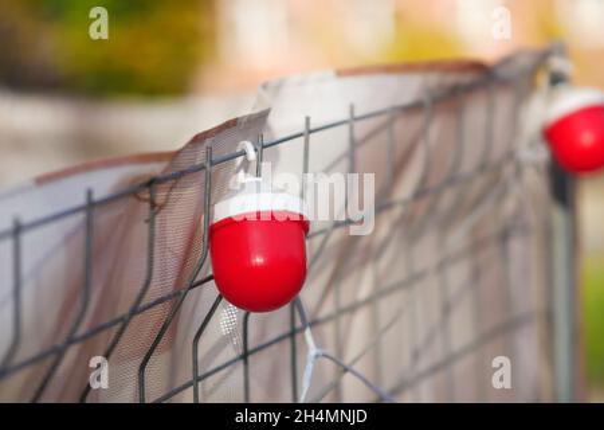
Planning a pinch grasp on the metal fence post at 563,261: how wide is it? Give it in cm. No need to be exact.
4 centimeters

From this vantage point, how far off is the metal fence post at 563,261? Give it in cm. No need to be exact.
215 centimeters

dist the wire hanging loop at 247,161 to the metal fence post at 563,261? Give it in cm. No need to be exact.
74 centimeters

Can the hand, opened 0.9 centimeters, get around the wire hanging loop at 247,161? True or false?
False

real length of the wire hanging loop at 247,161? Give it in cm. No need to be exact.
4 centimeters

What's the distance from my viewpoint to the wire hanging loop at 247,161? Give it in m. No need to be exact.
1.56 meters

